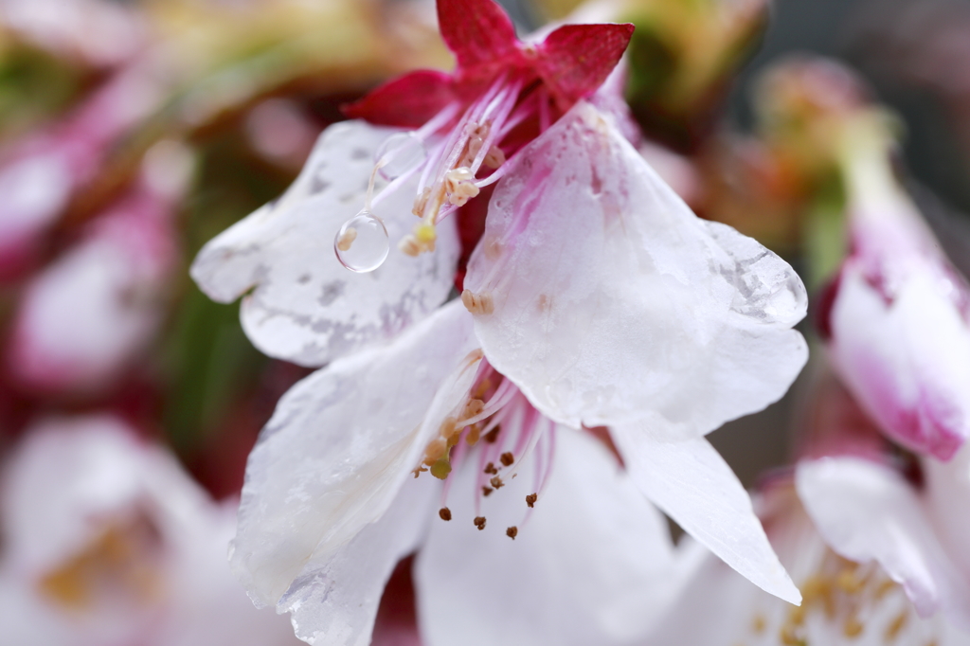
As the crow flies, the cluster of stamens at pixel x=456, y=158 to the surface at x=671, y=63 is 3 centimetres.
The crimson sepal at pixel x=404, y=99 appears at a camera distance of 6 centimetres.
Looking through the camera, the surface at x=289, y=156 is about 10 centimetres away.
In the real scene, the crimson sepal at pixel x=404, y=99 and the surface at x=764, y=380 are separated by 2 centimetres, point to point.
